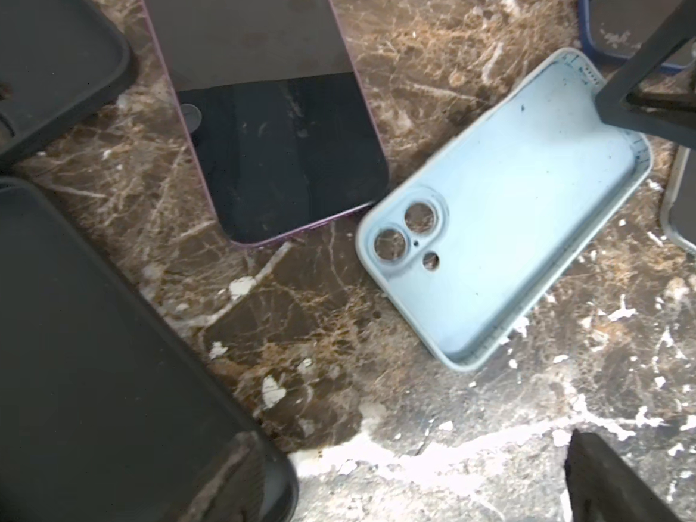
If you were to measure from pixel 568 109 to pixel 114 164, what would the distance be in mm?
202

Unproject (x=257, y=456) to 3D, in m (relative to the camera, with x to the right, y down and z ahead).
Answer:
(-0.019, 0.041, 0.100)

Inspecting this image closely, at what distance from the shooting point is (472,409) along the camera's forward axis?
16.9 cm

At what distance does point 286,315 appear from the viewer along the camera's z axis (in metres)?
0.166

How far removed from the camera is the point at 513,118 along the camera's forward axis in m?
0.180

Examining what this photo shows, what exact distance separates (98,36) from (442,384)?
0.186 meters

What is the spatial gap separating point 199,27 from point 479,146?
0.410ft

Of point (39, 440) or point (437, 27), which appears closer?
point (39, 440)

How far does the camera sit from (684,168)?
0.182m

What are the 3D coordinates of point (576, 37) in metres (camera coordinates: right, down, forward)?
(0.123, -0.112, 0.190)

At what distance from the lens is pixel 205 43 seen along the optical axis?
164 mm

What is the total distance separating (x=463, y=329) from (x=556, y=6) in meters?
0.168

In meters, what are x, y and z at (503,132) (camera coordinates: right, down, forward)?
(0.075, -0.057, 0.178)

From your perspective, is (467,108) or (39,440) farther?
(467,108)

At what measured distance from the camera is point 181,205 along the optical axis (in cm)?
16.7

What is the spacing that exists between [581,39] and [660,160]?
0.075 metres

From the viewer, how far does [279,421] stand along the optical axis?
0.163 meters

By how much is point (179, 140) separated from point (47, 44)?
5.4 centimetres

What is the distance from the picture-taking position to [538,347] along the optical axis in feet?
0.570

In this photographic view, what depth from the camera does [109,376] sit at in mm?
158
